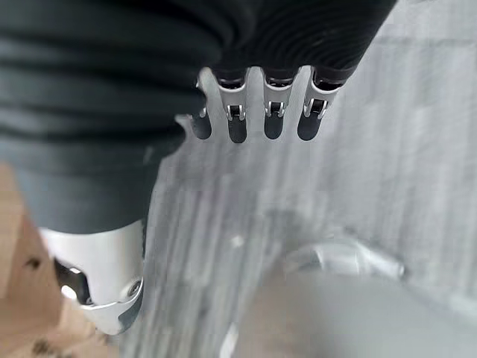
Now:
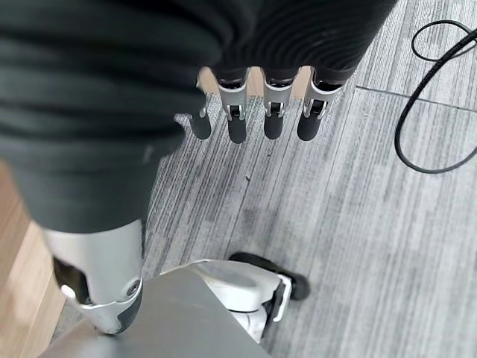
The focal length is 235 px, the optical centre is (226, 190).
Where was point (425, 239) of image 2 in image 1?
[408, 167]
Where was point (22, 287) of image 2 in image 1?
hidden
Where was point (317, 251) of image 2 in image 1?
[316, 191]
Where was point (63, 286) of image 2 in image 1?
on the gripper
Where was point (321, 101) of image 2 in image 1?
on the gripper
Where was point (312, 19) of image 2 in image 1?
on the gripper
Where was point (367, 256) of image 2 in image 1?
[359, 189]
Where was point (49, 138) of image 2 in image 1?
on the gripper
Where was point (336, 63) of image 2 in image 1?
on the gripper
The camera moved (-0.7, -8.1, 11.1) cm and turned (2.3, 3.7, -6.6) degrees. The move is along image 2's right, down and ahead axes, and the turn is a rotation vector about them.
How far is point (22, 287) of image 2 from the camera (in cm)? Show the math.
Same point in image 1: hidden, so can't triangulate
Estimated depth: about 53.3 cm
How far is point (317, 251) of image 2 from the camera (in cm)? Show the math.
Same point in image 1: (316, 191)
Lens distortion: small
Without the rotation = (316, 191) rotated by (-2.3, -3.7, 6.6) degrees = (298, 210)
Disparity in y = 210 - 251 = -41 px
Pixels from centre = 210 - 190 = 20 px
Depth = (focal length * move down - pixels from centre * move ahead) / disparity = (235 * (-8.1) - 20 * 11.1) / (-41) = (-1903.5 - 222) / (-41) = -2125.5 / (-41) = 51.8 cm
